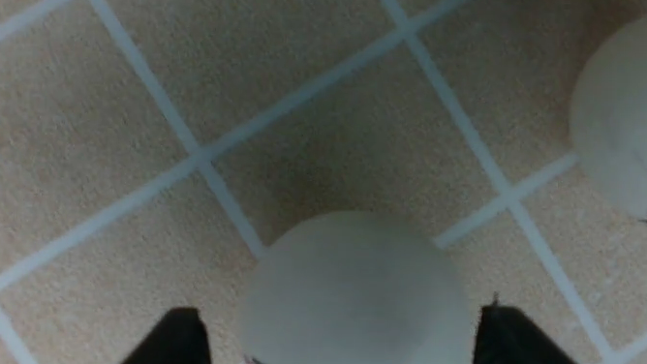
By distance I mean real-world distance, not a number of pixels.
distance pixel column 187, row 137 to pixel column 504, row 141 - 2.4in.
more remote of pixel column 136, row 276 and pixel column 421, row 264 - Pixel column 136, row 276.
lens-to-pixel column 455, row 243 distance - 6.8in.
